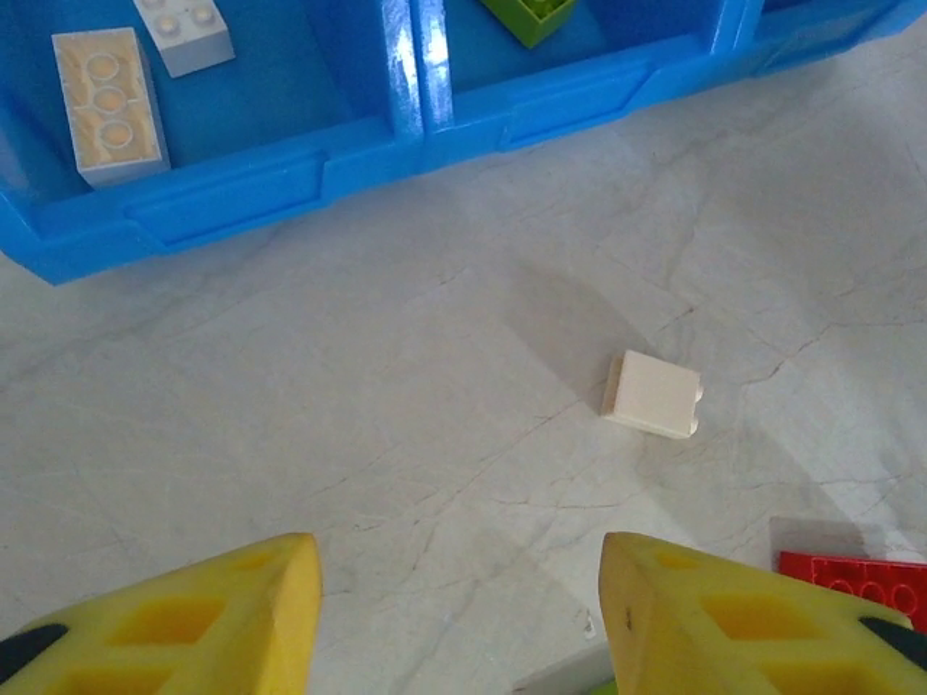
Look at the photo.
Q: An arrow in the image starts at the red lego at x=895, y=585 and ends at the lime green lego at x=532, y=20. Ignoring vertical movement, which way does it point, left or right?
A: Left
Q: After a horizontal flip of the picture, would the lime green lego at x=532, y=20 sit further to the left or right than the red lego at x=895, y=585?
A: Right
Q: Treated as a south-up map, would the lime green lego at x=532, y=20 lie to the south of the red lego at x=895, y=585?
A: Yes
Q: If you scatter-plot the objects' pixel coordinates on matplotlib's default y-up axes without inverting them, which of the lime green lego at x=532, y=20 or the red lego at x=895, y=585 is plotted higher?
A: The red lego
